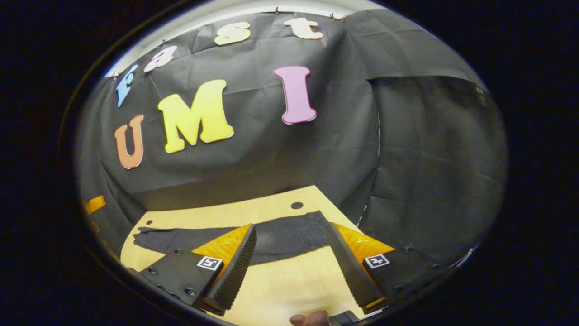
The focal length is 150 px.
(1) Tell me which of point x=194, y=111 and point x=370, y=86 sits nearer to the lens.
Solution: point x=194, y=111
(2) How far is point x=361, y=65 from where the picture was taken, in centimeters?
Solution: approx. 56.3 centimeters
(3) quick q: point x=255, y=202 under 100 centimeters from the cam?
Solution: yep
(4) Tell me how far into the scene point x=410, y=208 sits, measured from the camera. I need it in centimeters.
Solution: approx. 59.5 centimeters
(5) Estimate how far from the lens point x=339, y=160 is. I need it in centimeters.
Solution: approx. 72.1 centimeters
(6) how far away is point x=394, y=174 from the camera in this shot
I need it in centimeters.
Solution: approx. 66.5 centimeters
